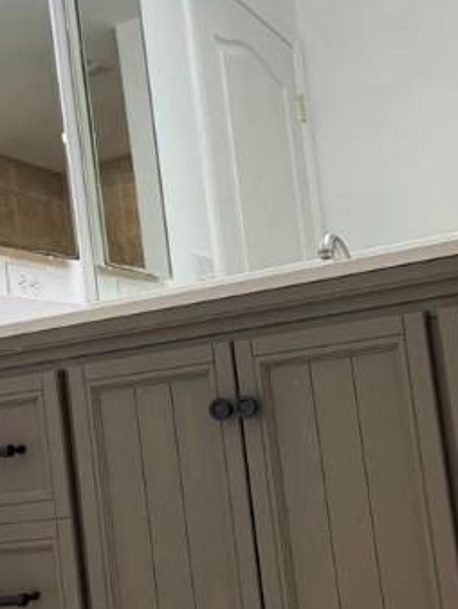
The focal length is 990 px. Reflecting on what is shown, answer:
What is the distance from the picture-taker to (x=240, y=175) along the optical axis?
6.57 ft

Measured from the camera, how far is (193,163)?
2061 millimetres

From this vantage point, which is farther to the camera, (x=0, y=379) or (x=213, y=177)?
(x=213, y=177)

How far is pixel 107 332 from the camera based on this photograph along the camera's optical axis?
1.36m

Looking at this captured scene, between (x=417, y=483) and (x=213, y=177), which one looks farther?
(x=213, y=177)

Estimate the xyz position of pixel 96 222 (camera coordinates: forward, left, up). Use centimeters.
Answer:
(217, 29, 18)

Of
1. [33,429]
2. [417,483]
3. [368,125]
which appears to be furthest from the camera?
[368,125]

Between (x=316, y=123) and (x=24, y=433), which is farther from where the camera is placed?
(x=316, y=123)

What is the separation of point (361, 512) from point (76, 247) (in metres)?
1.11

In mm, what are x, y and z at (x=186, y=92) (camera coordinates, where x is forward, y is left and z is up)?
(2085, 87, 437)

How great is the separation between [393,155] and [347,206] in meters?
0.13

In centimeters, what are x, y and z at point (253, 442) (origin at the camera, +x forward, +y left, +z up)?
(127, -3, -18)

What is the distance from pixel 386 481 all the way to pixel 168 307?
0.37m

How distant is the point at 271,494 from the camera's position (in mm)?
1255

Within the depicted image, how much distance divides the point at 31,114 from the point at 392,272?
112cm

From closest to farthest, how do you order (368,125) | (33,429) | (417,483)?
(417,483) < (33,429) < (368,125)

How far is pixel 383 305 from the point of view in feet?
3.94

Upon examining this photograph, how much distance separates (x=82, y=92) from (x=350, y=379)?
1218 millimetres

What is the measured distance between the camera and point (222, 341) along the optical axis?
4.26ft

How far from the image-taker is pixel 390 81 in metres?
1.87

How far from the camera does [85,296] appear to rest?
2.13 meters

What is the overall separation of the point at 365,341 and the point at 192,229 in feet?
2.97

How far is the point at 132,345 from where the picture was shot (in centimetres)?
135
